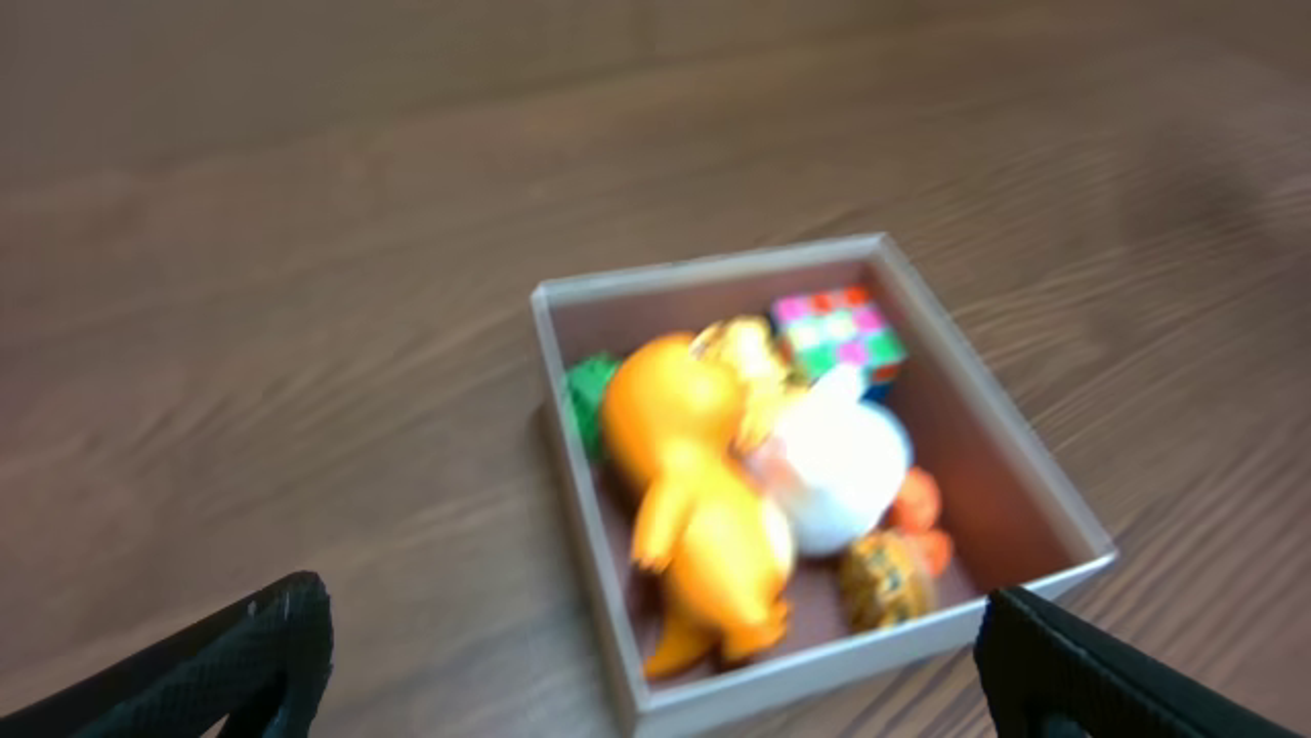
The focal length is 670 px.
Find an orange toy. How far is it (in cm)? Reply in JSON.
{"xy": [711, 536], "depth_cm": 26.9}
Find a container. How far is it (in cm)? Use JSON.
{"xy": [1027, 531], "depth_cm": 29.2}
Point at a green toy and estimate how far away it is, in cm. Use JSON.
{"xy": [588, 376], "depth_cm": 34.0}
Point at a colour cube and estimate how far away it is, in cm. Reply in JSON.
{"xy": [834, 331], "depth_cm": 36.2}
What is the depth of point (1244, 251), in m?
0.53
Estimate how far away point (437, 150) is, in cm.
52.6
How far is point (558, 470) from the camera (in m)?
0.36
